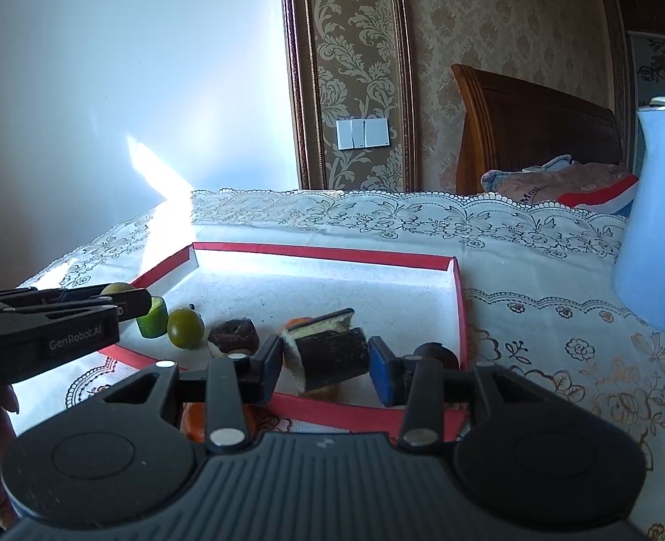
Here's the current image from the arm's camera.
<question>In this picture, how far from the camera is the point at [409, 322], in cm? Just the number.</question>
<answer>27.9</answer>
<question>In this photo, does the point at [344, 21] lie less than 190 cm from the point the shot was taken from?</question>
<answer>yes</answer>
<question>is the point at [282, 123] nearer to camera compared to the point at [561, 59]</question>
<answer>yes</answer>
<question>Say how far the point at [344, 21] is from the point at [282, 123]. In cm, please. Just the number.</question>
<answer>37.3</answer>
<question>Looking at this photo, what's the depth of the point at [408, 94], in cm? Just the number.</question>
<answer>94.1</answer>
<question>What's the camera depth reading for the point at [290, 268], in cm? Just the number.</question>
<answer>36.1</answer>
